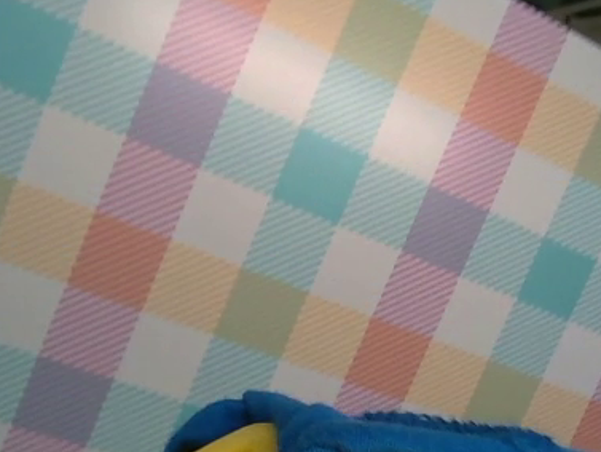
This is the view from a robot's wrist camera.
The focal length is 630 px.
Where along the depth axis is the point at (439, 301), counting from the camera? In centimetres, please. In camera coordinates, the point at (439, 301) has a depth of 79.0 cm.
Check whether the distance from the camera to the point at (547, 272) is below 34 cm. No.
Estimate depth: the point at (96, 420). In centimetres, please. The point at (96, 420) has a depth from the camera of 71.4 cm.
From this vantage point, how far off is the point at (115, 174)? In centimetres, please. The estimated depth of the point at (115, 174) from the camera is 67.5 cm.
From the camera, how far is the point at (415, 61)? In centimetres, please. The point at (415, 61) sits 73.2 cm from the camera.
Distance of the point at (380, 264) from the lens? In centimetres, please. Looking through the camera, the point at (380, 264) is about 76.3 cm away.
